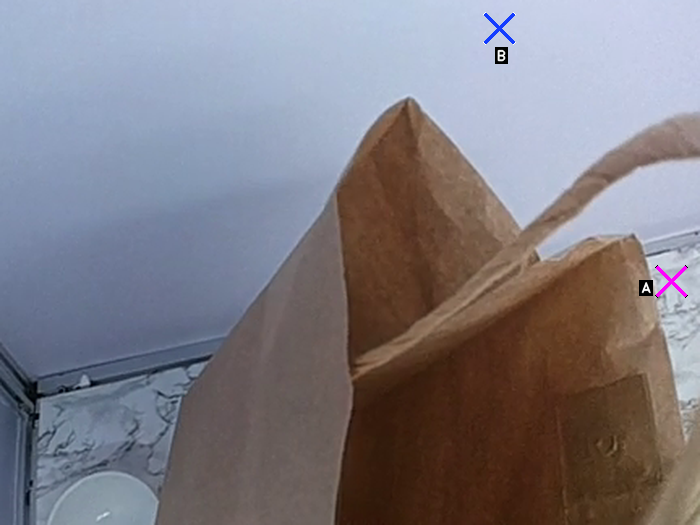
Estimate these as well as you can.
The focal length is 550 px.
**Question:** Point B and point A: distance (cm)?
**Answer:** 43.1

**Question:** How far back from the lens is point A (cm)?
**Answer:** 65.5

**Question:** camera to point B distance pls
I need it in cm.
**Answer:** 44.6

